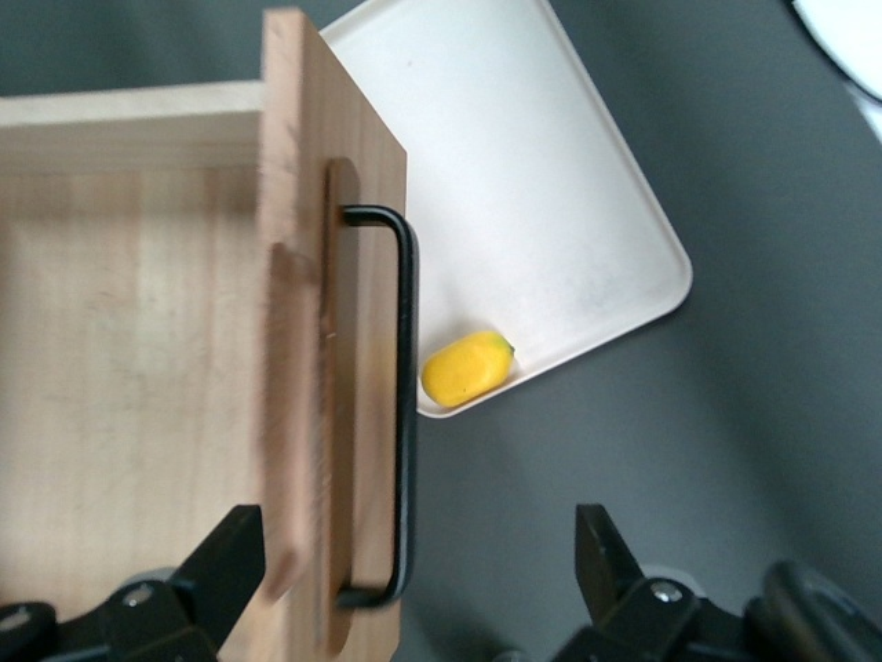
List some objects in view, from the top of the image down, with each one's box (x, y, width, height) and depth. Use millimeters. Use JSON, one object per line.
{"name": "white tray", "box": [322, 0, 370, 418], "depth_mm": 468}
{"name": "wooden drawer", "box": [0, 10, 405, 651], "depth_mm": 314}
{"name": "yellow mango", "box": [422, 331, 92, 76], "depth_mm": 435}

